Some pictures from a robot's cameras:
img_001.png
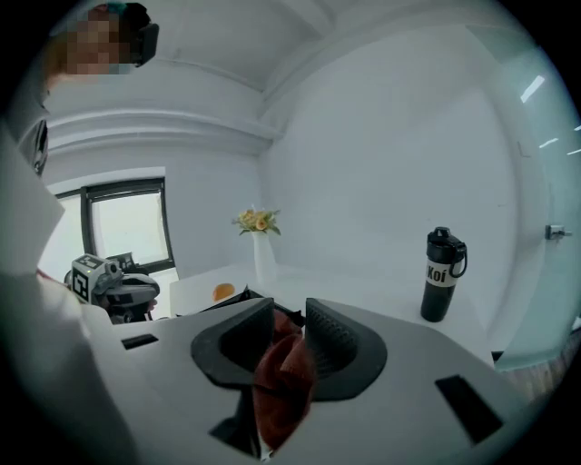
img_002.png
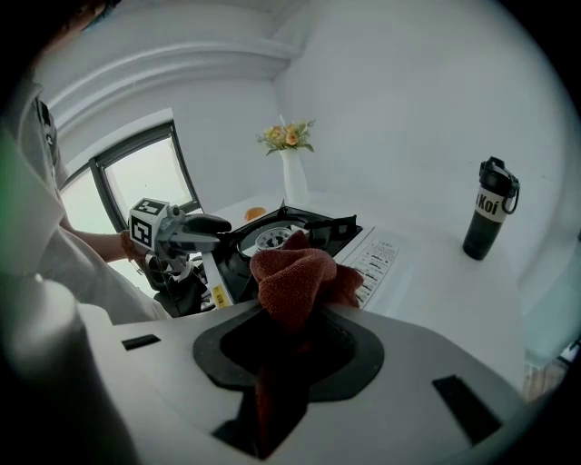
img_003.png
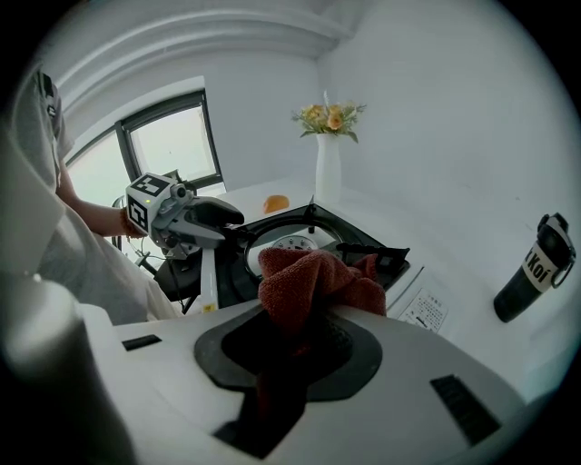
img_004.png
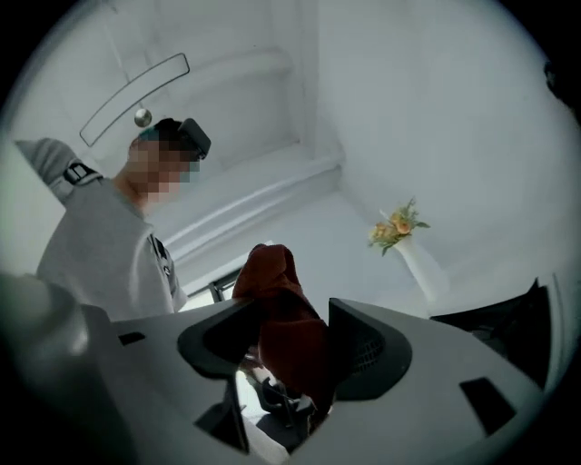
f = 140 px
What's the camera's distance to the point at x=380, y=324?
5.6 centimeters

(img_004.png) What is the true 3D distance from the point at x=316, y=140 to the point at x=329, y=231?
112.0 centimeters

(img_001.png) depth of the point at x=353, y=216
87.1 centimeters

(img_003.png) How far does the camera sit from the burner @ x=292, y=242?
20.3 centimeters

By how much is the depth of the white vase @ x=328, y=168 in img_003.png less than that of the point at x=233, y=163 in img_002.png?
71.0 centimeters

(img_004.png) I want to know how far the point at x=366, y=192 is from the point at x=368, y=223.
35.8 centimeters

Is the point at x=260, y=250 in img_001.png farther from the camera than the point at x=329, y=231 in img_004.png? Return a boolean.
false

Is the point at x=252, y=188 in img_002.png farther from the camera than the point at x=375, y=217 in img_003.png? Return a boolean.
true

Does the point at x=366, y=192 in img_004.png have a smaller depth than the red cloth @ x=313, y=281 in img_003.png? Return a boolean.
false

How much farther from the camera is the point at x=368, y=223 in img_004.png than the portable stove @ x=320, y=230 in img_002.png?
113.6 centimeters

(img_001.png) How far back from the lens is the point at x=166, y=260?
114.3 centimeters

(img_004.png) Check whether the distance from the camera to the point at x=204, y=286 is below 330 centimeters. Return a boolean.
true

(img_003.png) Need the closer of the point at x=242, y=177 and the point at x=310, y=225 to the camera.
the point at x=310, y=225

